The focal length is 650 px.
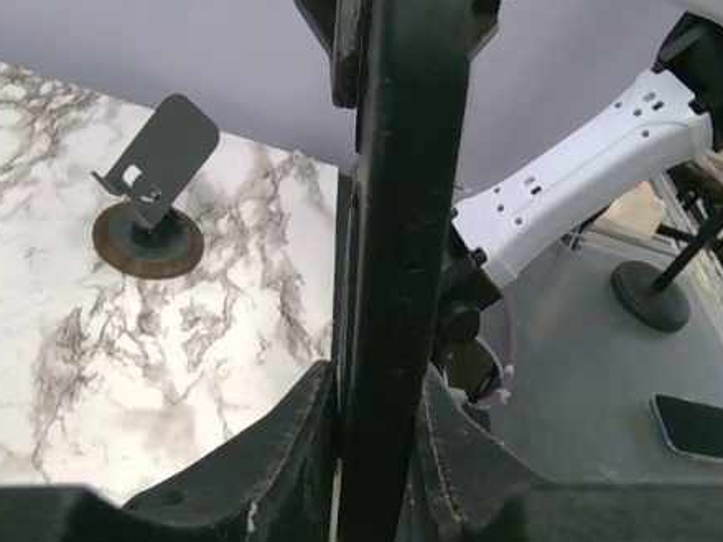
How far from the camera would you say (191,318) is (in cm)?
54.9

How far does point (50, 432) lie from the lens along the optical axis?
0.441 metres

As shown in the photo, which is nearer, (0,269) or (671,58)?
(671,58)

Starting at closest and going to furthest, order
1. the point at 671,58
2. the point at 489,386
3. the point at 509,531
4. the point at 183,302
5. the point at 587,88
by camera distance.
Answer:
1. the point at 509,531
2. the point at 671,58
3. the point at 183,302
4. the point at 489,386
5. the point at 587,88

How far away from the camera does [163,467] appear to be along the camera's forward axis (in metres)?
0.451

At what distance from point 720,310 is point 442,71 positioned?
3.061 feet

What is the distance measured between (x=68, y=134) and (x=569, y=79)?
54.6 cm

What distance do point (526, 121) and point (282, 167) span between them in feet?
0.987

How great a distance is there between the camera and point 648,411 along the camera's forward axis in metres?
0.668

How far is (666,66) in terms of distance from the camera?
0.458 metres

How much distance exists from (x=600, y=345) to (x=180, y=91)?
0.556 m

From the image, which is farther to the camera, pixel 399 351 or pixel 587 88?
pixel 587 88

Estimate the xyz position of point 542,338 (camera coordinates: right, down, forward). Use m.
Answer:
(0.198, 0.074, 0.690)

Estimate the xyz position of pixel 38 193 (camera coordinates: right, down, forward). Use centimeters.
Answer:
(-28.2, -6.7, 58.5)

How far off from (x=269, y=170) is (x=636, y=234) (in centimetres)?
53.5

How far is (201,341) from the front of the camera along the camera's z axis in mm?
536

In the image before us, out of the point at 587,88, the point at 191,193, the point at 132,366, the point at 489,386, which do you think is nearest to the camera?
the point at 132,366

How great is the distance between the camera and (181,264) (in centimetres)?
57.9

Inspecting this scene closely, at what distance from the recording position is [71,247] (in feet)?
1.826

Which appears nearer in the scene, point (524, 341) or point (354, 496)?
point (354, 496)

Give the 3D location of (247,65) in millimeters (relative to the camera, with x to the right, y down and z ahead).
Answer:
(-124, -226, 727)

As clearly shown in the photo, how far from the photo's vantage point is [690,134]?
0.442 m

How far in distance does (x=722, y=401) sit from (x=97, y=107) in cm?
77.1
